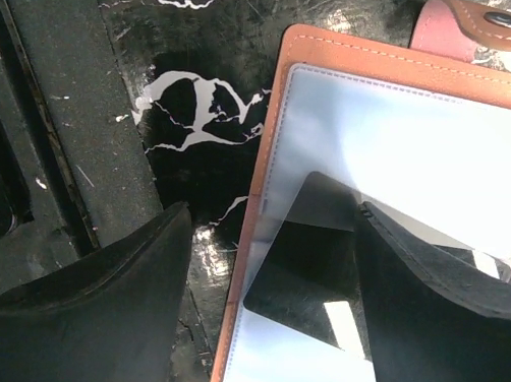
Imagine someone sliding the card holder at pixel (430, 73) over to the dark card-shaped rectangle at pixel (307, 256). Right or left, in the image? left
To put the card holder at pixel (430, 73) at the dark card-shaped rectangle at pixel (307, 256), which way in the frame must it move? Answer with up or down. down
